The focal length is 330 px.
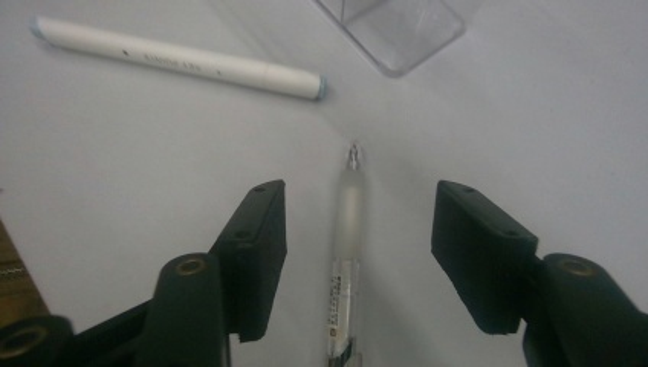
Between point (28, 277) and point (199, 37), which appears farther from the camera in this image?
point (199, 37)

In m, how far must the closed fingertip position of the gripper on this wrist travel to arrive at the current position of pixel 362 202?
0.042

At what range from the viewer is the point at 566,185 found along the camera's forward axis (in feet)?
0.524

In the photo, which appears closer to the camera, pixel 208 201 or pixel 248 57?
pixel 208 201

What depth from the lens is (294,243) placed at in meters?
0.147

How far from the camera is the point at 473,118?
16.8 cm

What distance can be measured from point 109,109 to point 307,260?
122mm

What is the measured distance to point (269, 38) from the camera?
0.583 ft

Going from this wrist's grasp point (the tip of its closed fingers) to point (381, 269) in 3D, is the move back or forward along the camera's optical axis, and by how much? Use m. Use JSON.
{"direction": "forward", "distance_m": 0.032}

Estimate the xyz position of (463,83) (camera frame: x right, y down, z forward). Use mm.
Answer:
(74, -53, 174)

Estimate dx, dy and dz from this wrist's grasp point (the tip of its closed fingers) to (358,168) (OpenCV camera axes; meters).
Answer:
(0.008, -0.013, 0.046)

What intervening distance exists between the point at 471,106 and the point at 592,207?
7.4 centimetres

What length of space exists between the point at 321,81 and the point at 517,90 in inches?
4.11

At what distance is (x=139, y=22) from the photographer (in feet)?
0.583

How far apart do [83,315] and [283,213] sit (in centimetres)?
10.2

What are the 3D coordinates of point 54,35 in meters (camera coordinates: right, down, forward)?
(-0.133, -0.073, 0.163)

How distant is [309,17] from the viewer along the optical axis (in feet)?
0.600

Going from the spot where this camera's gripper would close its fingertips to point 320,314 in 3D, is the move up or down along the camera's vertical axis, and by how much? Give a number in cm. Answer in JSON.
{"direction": "down", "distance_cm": 4.8}

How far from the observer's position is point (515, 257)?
2.70 inches

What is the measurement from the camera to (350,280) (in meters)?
0.141

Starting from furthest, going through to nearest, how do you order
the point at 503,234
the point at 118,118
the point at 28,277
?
1. the point at 118,118
2. the point at 28,277
3. the point at 503,234

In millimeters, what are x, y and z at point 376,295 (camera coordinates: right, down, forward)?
(23, 48, 141)

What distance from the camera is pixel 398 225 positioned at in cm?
15.0

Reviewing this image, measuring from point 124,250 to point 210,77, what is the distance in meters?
0.090

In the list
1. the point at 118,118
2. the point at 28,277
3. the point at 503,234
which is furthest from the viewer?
the point at 118,118

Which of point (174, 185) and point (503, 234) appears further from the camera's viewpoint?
point (174, 185)

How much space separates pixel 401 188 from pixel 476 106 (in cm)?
6.2
